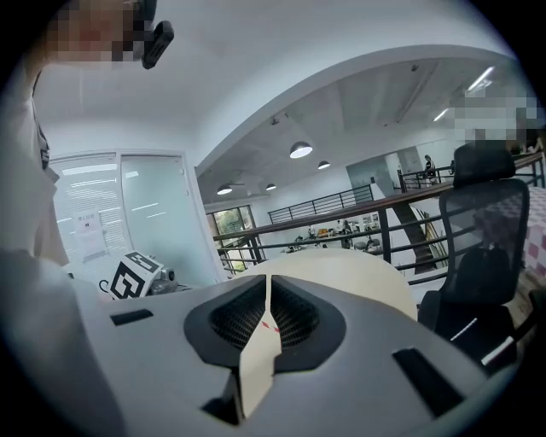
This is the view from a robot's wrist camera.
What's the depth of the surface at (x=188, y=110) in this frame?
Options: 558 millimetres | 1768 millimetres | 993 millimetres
1768 millimetres
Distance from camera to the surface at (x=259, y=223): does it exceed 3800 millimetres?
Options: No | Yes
Yes
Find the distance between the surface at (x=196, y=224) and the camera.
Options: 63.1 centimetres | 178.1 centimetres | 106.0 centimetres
178.1 centimetres
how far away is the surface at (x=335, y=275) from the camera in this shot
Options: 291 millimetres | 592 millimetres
592 millimetres
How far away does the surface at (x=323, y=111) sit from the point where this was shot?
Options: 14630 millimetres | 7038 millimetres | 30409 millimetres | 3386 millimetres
3386 millimetres
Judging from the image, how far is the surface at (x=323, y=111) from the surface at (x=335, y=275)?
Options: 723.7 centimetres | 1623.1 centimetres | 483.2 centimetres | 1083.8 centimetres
483.2 centimetres
